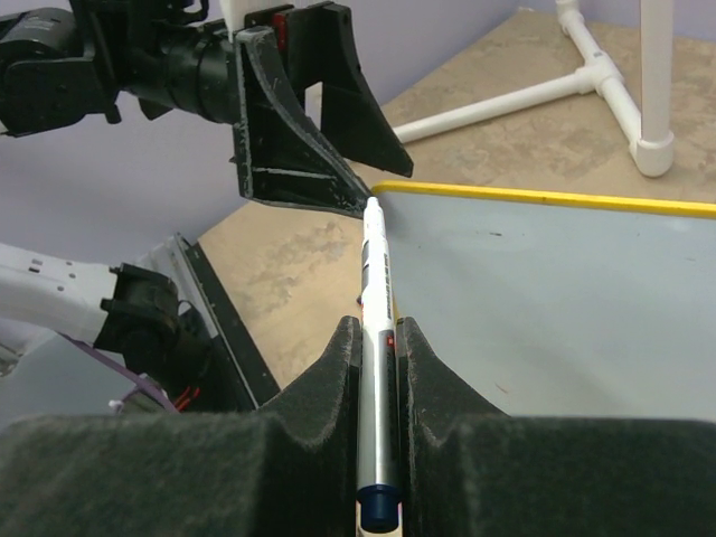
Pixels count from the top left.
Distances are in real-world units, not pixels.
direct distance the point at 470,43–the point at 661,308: 764 millimetres
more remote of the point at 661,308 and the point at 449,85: The point at 449,85
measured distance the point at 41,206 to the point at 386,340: 724 millimetres
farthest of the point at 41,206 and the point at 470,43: The point at 470,43
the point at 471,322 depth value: 340 millimetres
